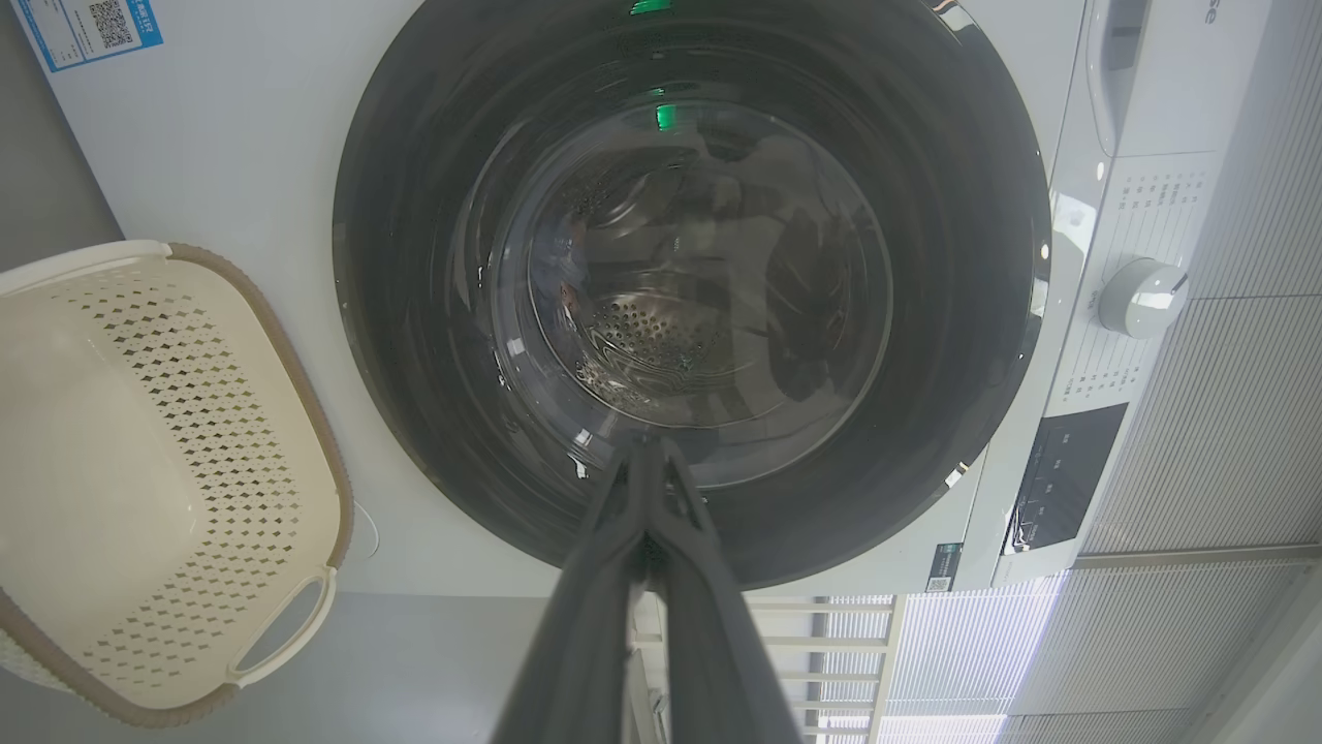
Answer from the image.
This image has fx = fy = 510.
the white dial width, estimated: 54 mm.
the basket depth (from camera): 438 mm.
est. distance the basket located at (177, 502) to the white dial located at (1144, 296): 796 mm.
